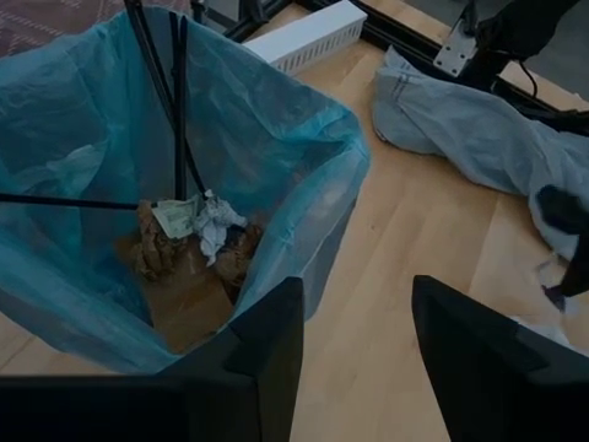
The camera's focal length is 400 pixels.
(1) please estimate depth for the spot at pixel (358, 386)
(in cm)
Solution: Estimated at 41 centimeters.
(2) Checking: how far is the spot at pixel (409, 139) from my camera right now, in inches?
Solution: I'd estimate 23 inches.
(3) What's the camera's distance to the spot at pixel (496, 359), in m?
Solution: I'd say 0.06 meters.
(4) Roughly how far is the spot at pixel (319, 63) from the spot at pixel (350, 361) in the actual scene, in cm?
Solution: It's about 48 centimeters.
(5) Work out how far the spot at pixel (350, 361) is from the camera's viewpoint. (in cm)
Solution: It's roughly 42 centimeters from the lens.
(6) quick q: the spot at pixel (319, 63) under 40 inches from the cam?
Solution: yes
